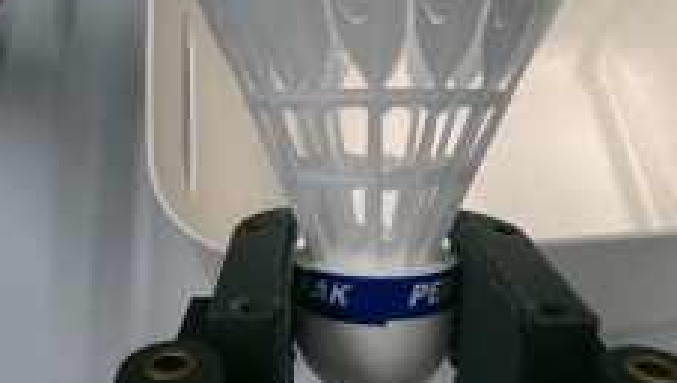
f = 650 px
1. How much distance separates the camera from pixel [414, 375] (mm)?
About 86 mm.
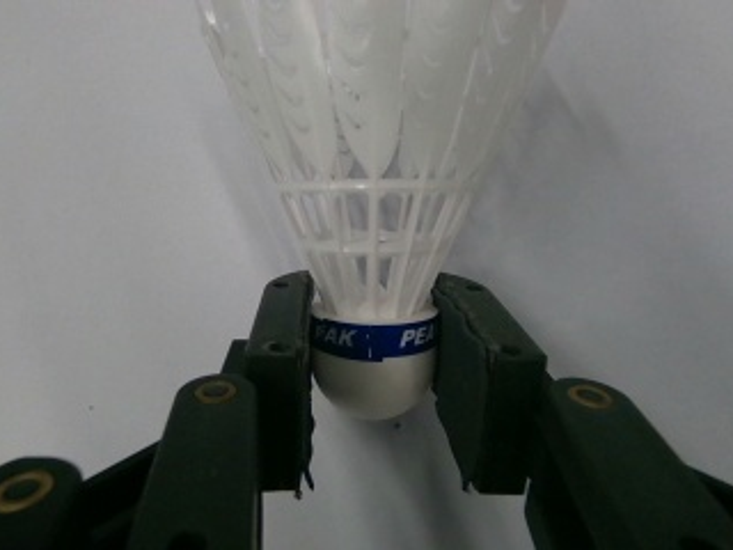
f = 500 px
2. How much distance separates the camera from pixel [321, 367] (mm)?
About 80 mm.
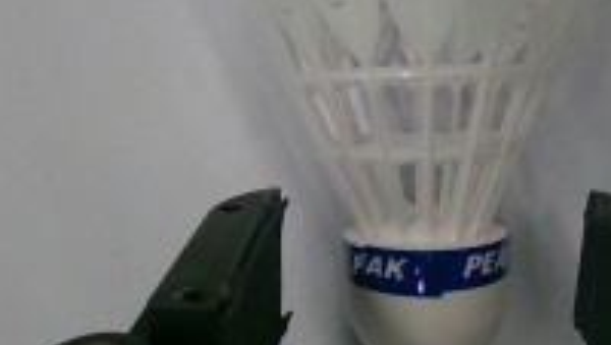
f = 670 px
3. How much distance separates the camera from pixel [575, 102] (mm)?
About 113 mm.
